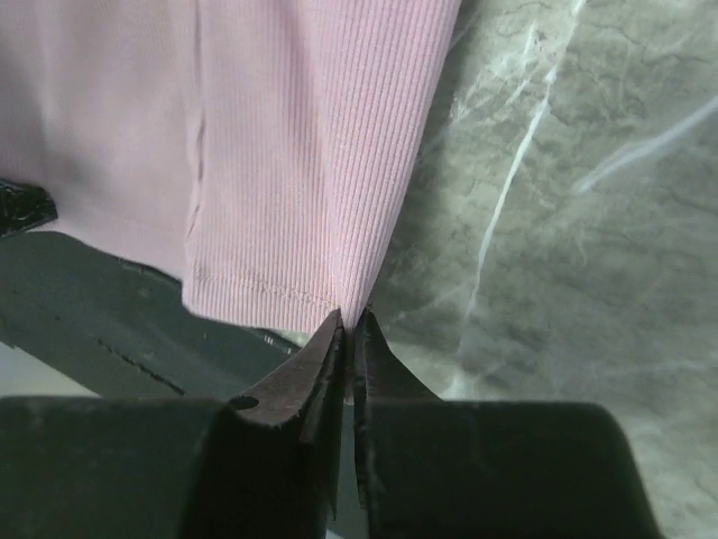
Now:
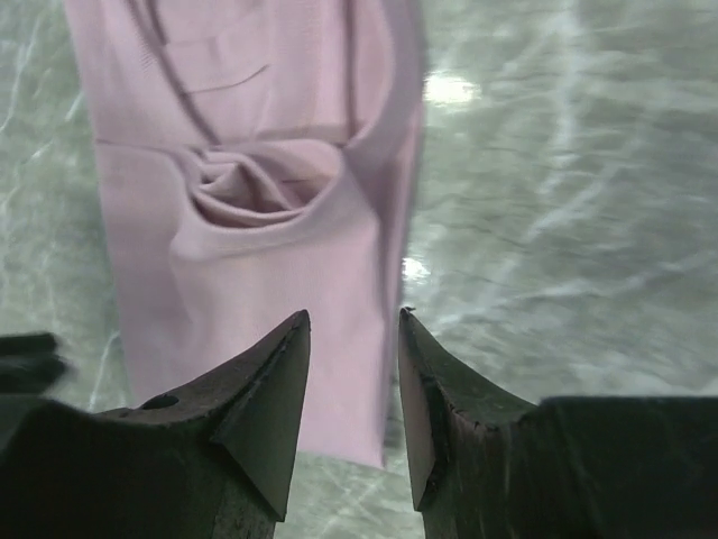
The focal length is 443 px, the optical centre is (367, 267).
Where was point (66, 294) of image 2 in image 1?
out of view
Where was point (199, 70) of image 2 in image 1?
out of view
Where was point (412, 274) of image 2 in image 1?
out of view
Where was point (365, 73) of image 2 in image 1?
out of view
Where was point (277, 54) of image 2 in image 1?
out of view
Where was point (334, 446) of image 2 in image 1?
out of view
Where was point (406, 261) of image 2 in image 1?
out of view
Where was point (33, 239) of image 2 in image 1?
out of view
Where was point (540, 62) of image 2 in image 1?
out of view
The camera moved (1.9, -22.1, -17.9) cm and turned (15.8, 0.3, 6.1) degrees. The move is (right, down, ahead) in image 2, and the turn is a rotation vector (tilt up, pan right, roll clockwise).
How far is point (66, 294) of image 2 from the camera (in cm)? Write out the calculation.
Match in image 1: out of view, so can't triangulate
Depth by eye ≈ 32.1 cm
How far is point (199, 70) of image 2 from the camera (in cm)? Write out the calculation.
Match in image 1: out of view, so can't triangulate
Depth by eye ≈ 23.5 cm
